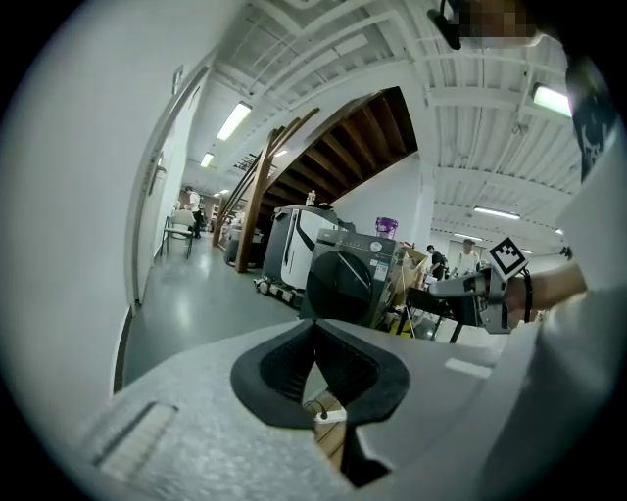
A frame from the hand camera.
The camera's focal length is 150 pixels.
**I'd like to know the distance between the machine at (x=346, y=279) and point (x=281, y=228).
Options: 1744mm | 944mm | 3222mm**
944mm

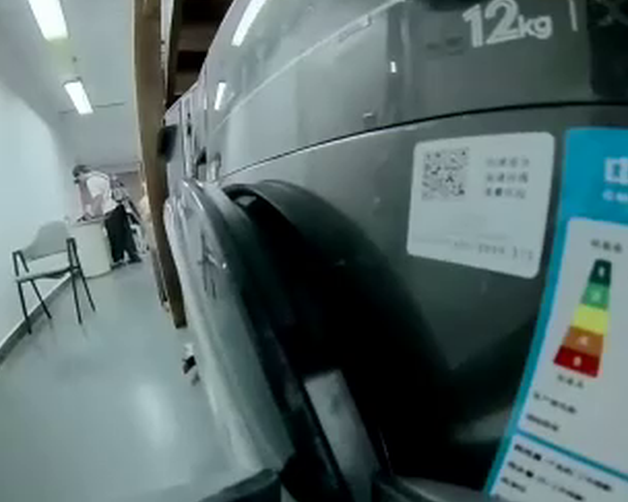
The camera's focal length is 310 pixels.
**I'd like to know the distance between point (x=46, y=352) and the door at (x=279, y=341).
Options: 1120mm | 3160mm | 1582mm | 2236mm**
2236mm

